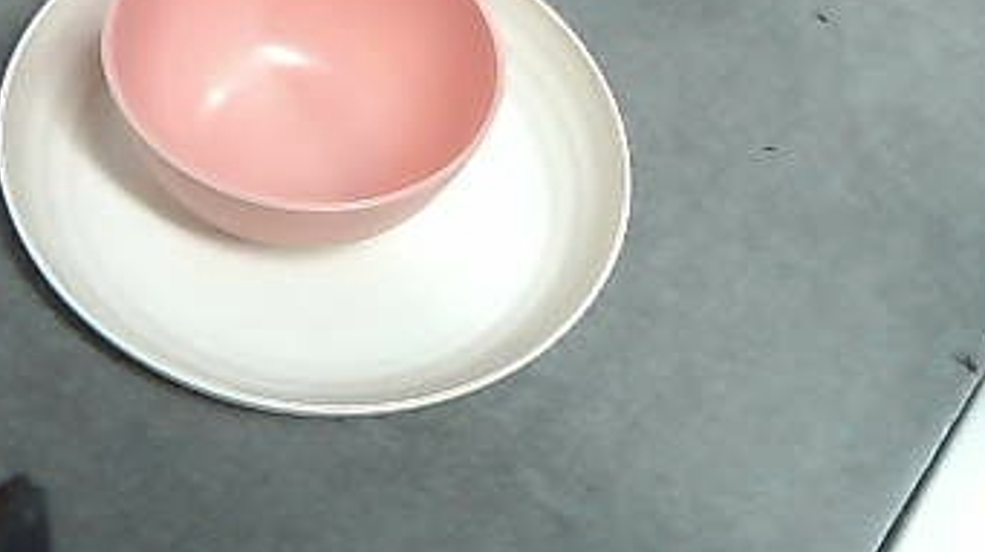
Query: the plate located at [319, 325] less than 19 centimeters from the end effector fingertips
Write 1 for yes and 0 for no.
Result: 0
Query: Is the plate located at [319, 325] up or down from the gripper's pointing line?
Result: down
